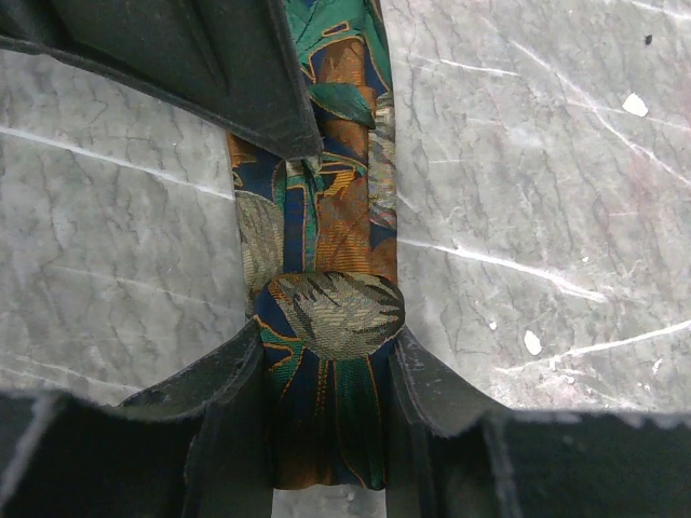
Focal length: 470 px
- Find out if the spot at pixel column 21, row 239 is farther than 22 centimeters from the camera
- no
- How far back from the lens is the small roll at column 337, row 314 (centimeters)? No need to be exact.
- around 12 centimeters
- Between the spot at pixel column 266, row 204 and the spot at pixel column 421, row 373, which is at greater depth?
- the spot at pixel column 266, row 204
